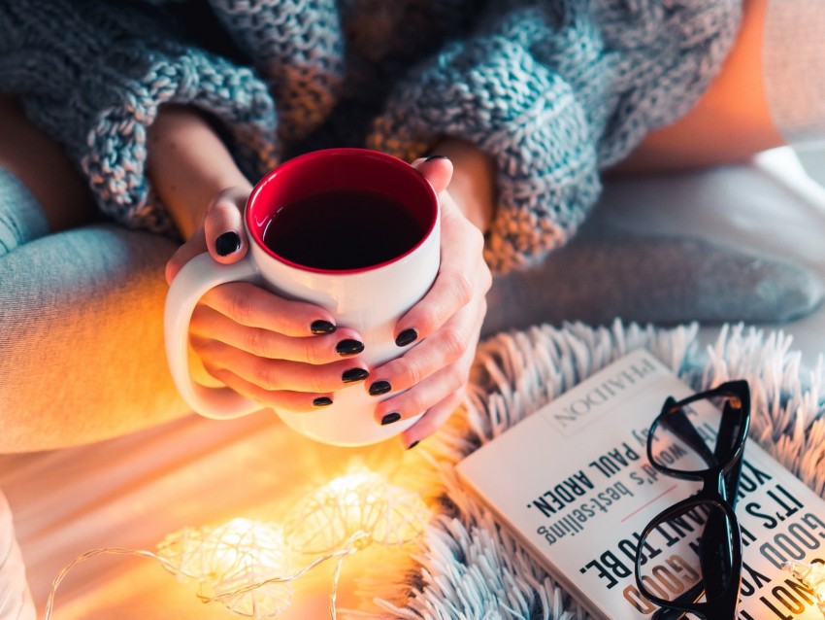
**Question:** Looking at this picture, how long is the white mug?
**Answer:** I make the white mug about 5.1 in.

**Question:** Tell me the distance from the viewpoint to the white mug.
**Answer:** Looks like 18.5 in.

